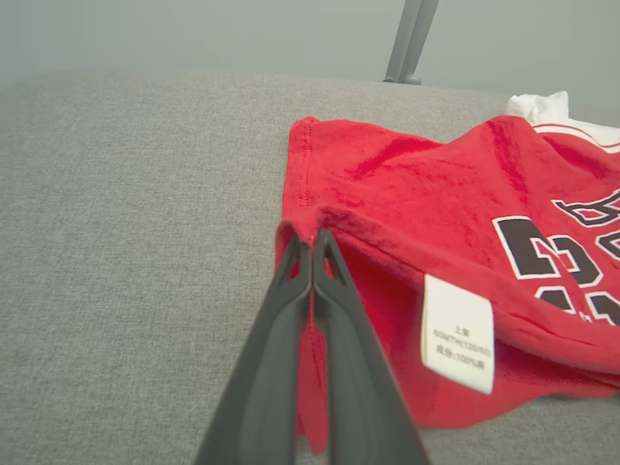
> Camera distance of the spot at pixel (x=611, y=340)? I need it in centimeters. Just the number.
14.7
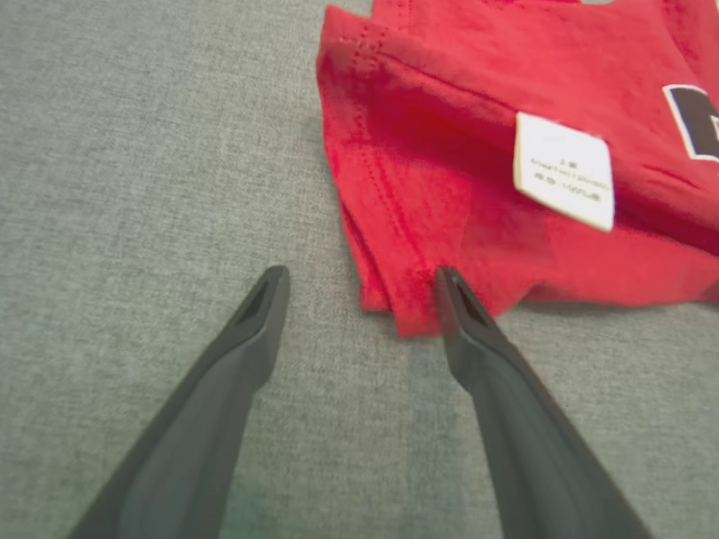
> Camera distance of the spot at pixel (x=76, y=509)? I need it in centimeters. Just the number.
7.8
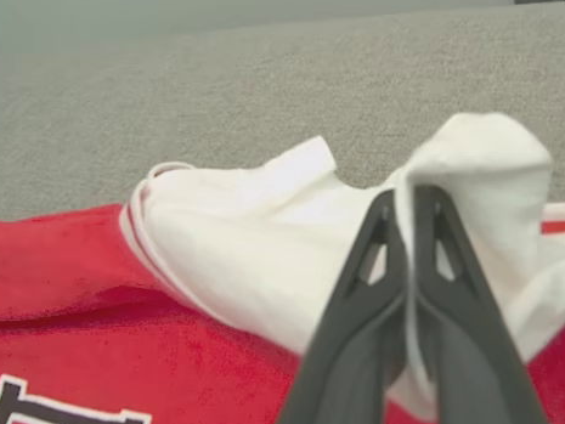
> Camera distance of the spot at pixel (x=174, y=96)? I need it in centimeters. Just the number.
34.0
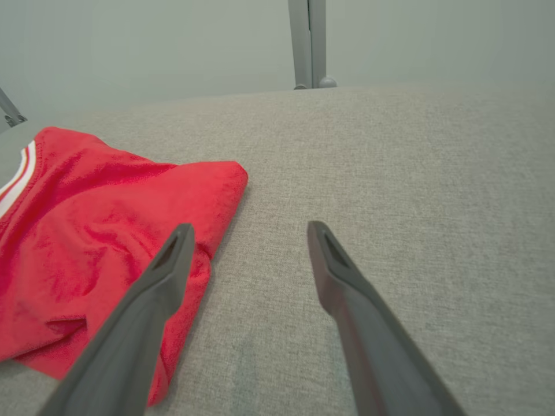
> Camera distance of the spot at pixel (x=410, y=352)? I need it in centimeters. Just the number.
6.6
